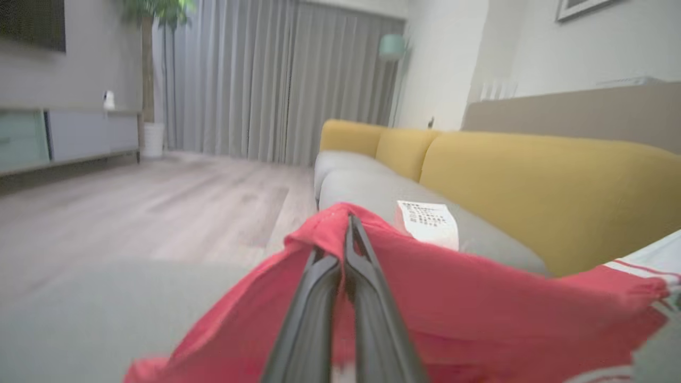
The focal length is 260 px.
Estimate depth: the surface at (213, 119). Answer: 11.1 ft.
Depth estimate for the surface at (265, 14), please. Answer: 10.2 ft.
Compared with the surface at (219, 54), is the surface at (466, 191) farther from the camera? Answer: No.
